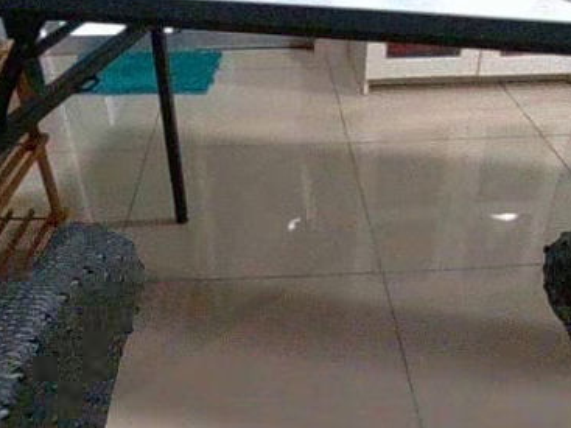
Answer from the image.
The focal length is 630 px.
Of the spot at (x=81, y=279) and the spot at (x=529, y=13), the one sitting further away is the spot at (x=529, y=13).
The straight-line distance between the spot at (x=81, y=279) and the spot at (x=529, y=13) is 417 mm.
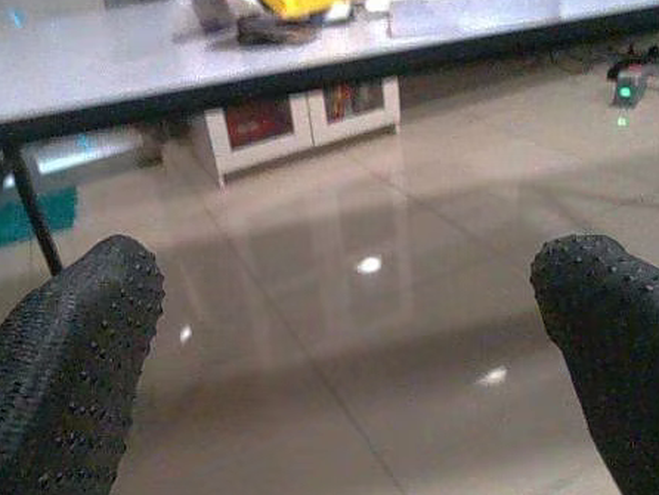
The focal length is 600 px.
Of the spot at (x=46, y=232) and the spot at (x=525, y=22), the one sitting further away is the spot at (x=46, y=232).
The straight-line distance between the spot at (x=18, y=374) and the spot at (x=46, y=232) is 1170 mm.
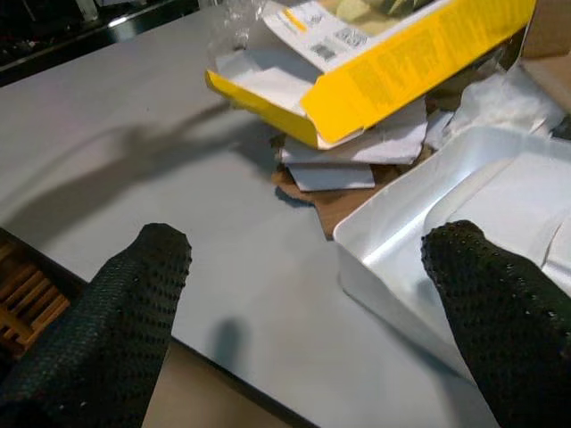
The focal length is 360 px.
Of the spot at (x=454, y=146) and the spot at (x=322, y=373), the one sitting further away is the spot at (x=454, y=146).
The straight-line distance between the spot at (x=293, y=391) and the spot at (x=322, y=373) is 11 mm.
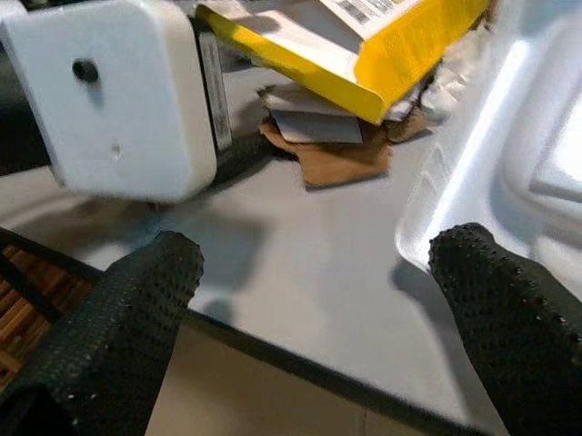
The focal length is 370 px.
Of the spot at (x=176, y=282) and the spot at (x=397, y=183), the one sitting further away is the spot at (x=397, y=183).
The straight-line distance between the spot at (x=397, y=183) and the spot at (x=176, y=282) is 101 mm.
